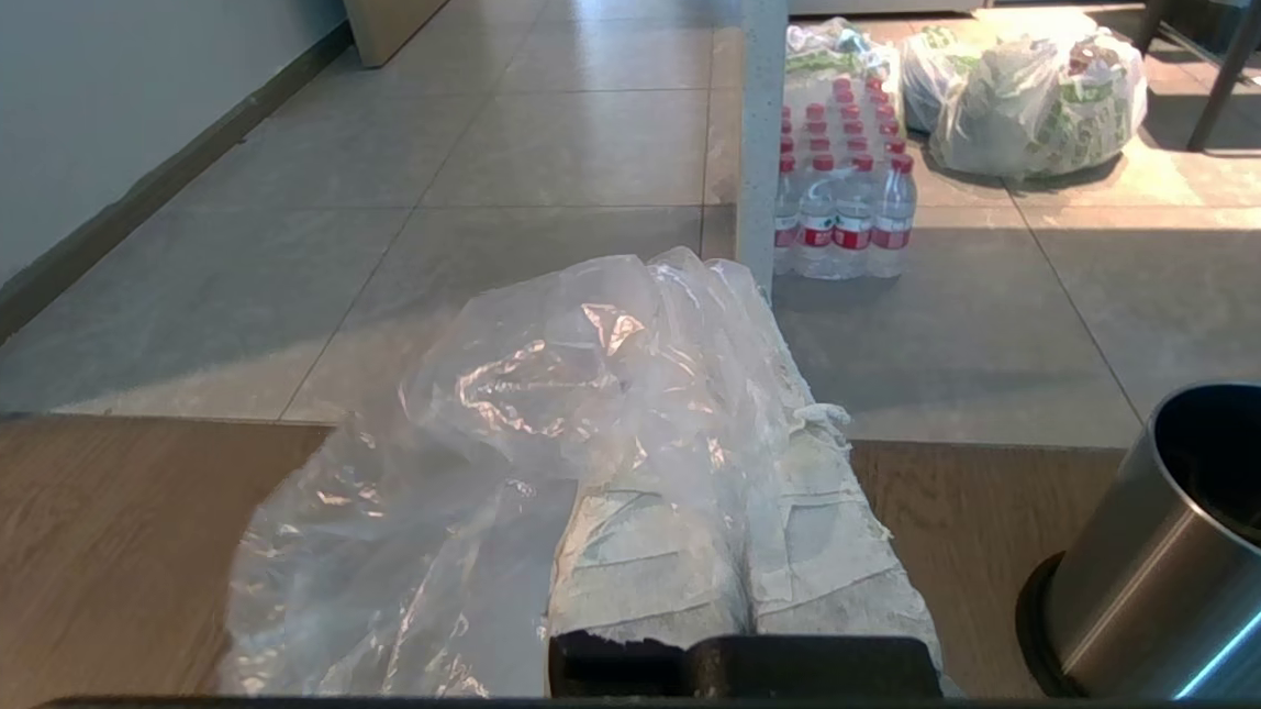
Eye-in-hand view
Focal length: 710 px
Planning a pinch grasp on the trash bag at pixel (1044, 113): how wide is it?
~0.27 m.
